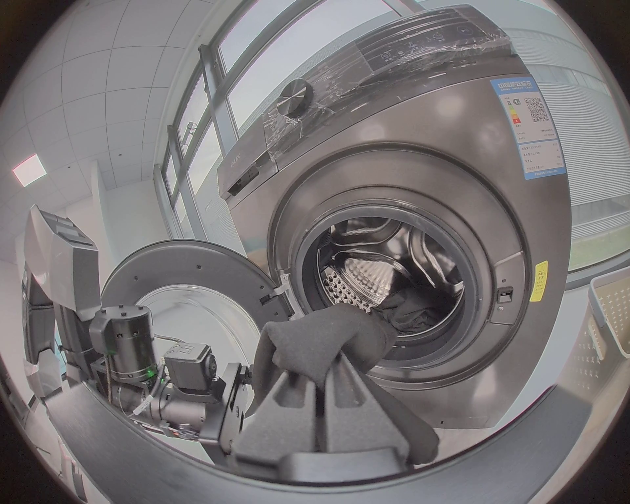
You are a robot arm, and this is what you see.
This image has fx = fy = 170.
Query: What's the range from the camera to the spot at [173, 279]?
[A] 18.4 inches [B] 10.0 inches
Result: B
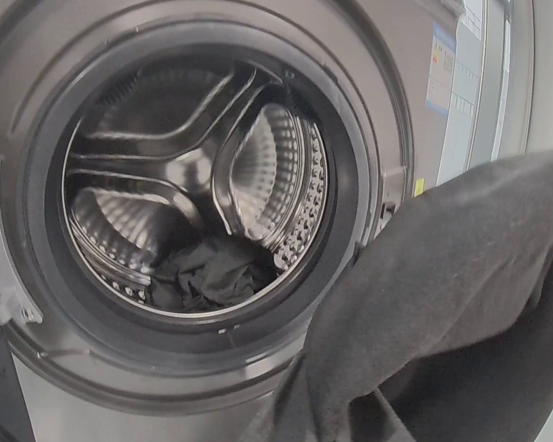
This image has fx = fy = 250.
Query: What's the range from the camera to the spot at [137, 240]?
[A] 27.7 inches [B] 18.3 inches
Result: B
